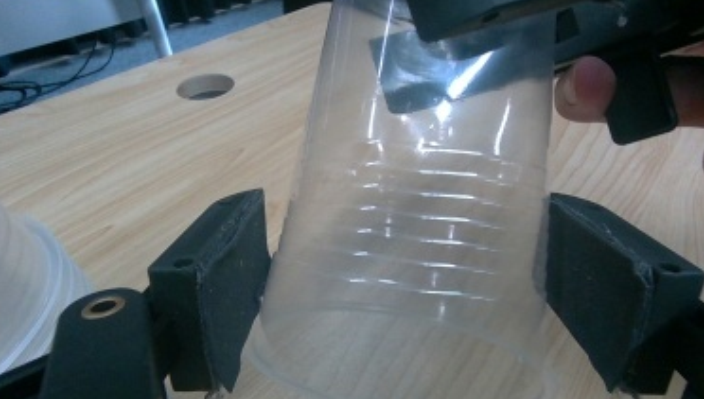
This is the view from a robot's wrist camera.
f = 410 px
(1) Roughly how far is the spot at (99, 103) from the spot at (42, 59) in the actual scene?
Solution: Straight line: 186.9 cm.
(2) In this photo, does the spot at (146, 237) lie less than 30 cm from the point the shot was taken from? (Y/N)
Solution: Y
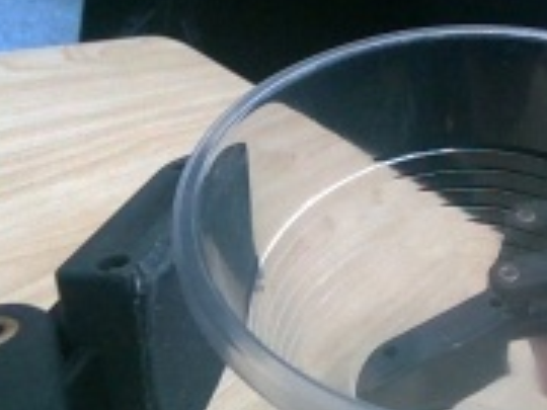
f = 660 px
(3) Roughly how far is the cup at (499, 262) from the spot at (205, 390) in the actual scene?
Solution: Straight line: 7.1 cm.
(4) In this photo, does the cup at (499, 262) lie less than 30 cm from the point the shot was taken from? (Y/N)
Solution: Y
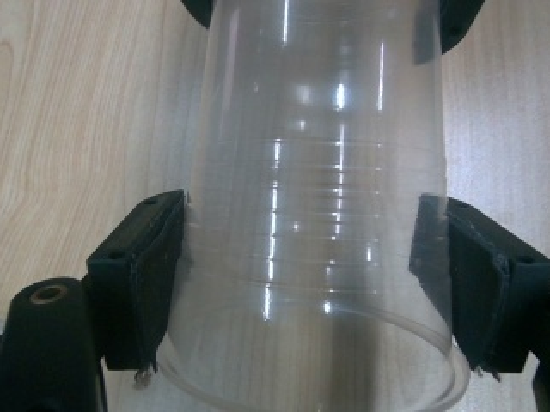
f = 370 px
(5) Roughly how far is the spot at (33, 115) from the spot at (198, 102) in the actual scene?
Solution: Straight line: 9.0 cm.
(6) In this photo, does the spot at (198, 102) lie less than 34 cm from the point the shot was taken from? (Y/N)
Solution: Y
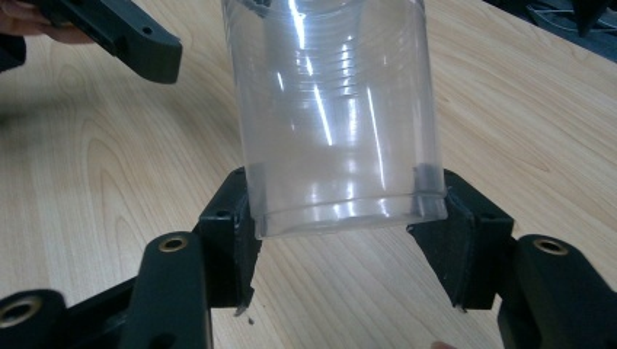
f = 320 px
(7) Roughly how far is the spot at (427, 281) from the spot at (434, 23) in the actual scene?
Solution: Straight line: 31.3 cm.
(8) In this photo, does the spot at (427, 281) lie less than 10 cm from the point the shot was taken from? (Y/N)
Solution: N
